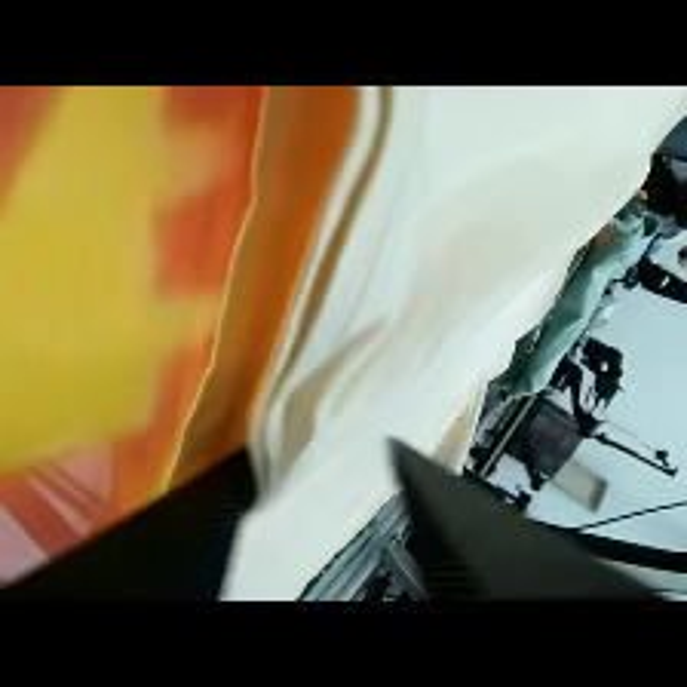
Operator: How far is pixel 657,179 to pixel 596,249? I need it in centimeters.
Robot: 17 centimeters.
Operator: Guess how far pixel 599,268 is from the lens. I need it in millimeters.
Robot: 913 millimeters.
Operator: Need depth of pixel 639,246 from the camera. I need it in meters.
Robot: 0.95 meters.
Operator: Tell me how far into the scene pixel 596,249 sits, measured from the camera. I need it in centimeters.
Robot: 90 centimeters.
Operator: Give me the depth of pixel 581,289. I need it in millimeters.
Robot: 936 millimeters.
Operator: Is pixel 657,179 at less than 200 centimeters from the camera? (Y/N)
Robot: Y.
